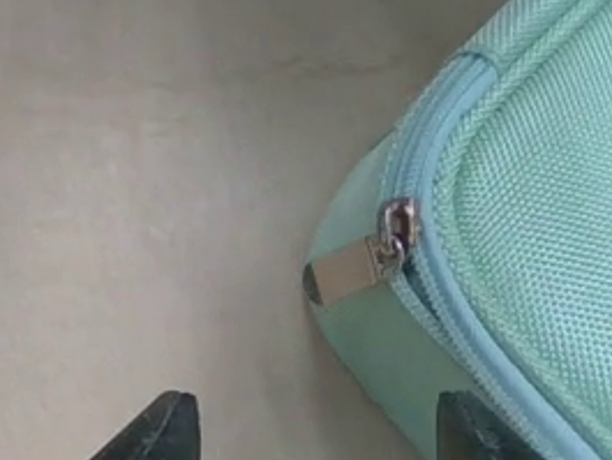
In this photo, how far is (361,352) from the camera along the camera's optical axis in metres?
0.252

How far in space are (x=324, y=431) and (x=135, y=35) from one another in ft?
0.407

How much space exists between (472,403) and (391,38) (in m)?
0.190

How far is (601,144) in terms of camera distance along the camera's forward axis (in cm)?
20.5

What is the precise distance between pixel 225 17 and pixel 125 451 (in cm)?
20.2

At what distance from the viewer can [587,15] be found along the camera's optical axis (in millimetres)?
211

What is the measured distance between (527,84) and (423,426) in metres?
0.094

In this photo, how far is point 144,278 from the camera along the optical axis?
0.277 meters

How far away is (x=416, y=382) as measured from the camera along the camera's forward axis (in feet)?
0.760

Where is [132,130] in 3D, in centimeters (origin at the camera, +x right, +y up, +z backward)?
(-4.8, 2.7, -28.6)

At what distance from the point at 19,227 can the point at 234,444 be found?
8.3 cm

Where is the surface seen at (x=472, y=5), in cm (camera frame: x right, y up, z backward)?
(5.1, 6.8, -31.4)

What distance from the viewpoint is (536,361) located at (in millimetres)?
193

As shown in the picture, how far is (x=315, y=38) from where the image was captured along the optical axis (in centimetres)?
30.2

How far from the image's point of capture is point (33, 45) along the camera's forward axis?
0.286 metres

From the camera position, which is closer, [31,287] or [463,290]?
[463,290]

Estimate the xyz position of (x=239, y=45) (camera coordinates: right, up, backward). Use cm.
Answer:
(-1.9, 5.3, -29.7)

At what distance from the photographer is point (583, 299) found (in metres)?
0.197

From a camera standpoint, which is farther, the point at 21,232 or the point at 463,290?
the point at 21,232
